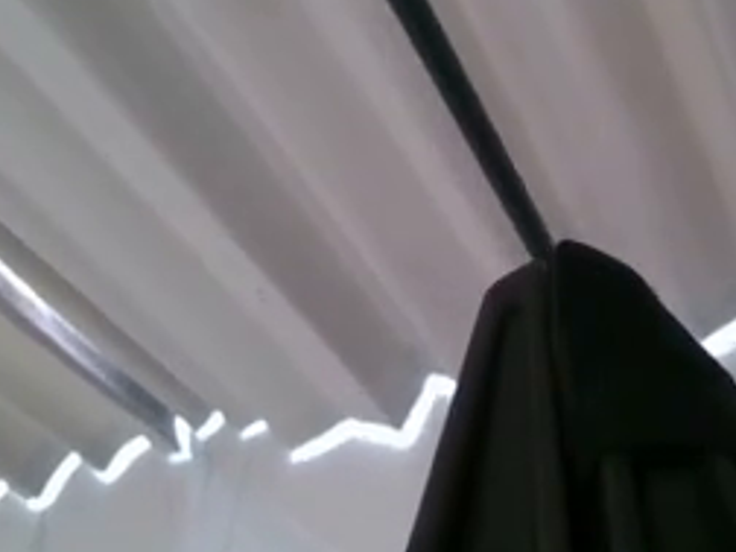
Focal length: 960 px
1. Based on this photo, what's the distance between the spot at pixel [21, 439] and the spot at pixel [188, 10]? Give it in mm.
1164 mm
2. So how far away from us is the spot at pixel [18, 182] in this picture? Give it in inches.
56.5 in
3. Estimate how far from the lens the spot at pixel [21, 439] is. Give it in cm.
202.3 cm
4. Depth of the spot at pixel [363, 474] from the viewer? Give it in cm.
167.0 cm
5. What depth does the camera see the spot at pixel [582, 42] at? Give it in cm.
115.2 cm
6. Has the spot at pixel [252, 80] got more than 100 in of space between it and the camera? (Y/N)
N
